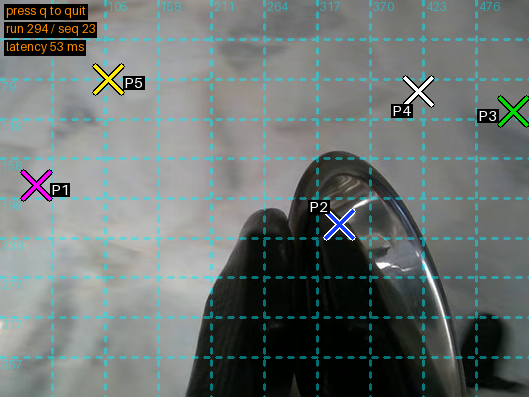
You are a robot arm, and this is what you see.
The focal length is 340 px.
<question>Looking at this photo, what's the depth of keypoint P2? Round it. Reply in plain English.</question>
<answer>I'd say 0.08 meters.</answer>
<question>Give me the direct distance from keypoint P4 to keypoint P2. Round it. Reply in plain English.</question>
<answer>Somewhere around 0.87 meters.</answer>
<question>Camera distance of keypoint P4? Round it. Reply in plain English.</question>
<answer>I'd estimate 0.83 meters.</answer>
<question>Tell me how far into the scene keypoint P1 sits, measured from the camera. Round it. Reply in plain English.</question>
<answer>Estimated at 0.85 meters.</answer>
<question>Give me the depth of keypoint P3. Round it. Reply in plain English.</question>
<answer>0.83 meters from the camera.</answer>
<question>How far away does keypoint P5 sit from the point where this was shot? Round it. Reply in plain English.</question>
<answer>0.84 meters or so.</answer>
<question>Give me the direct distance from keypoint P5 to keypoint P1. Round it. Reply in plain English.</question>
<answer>My estimate is 0.33 meters.</answer>
